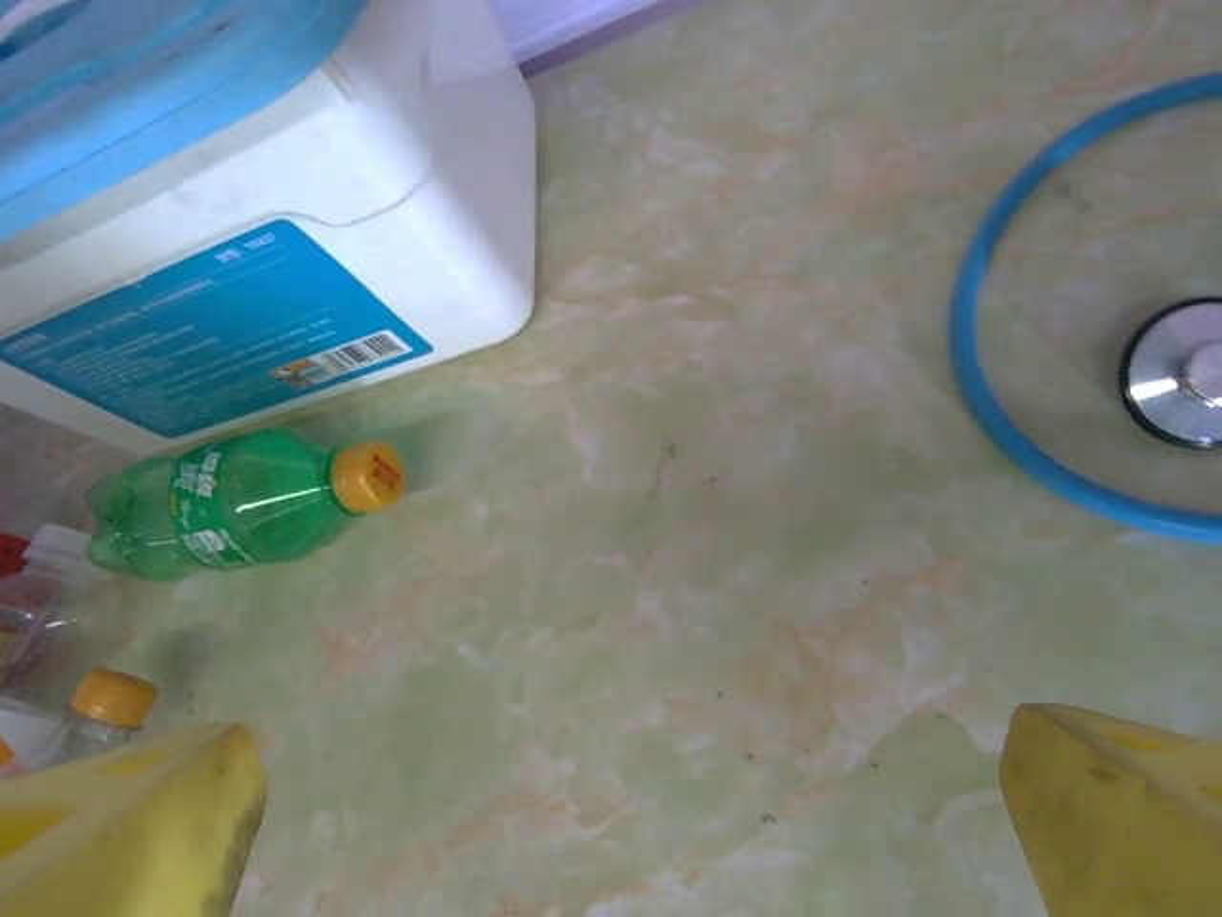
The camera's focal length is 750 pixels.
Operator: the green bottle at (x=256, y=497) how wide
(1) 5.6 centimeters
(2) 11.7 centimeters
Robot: 1
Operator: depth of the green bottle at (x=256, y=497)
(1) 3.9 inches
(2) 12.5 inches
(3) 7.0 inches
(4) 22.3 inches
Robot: 2
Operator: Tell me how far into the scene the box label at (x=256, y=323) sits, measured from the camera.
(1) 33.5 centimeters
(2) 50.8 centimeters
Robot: 1
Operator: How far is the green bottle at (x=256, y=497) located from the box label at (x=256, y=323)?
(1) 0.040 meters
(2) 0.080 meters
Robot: 2
